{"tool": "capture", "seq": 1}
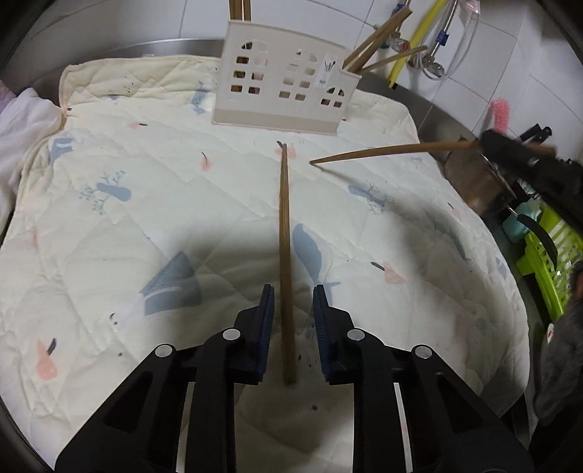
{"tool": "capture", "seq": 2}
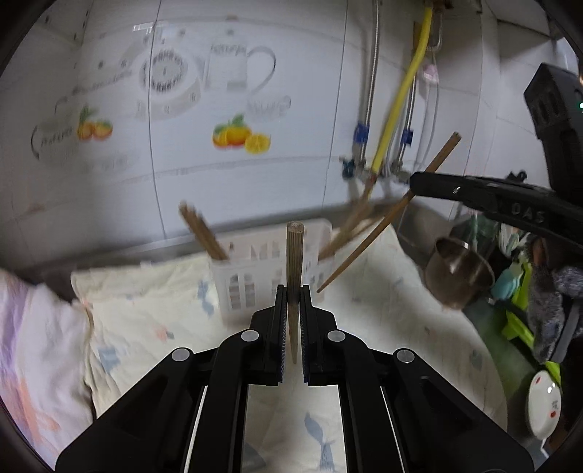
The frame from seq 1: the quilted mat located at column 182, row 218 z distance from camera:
16 centimeters.
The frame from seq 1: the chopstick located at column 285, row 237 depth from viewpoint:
17 centimeters.
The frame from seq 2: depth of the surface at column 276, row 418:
22 centimeters.
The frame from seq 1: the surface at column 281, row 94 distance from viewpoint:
25 centimeters.
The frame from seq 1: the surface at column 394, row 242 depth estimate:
20 centimeters.
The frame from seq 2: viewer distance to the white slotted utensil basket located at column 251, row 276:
30 centimeters.
